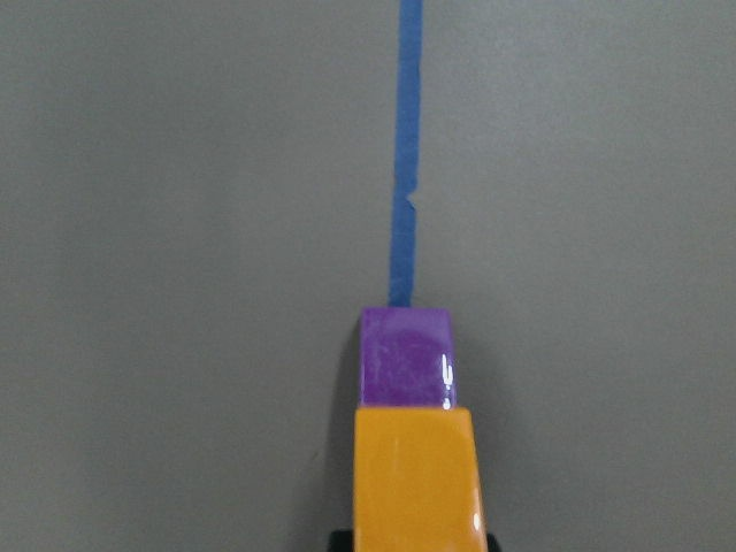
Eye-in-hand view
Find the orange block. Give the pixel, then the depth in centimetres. <414, 476>, 14 cm
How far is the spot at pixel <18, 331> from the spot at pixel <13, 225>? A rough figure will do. 4 cm
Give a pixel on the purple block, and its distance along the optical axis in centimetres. <405, 358>, 17 cm
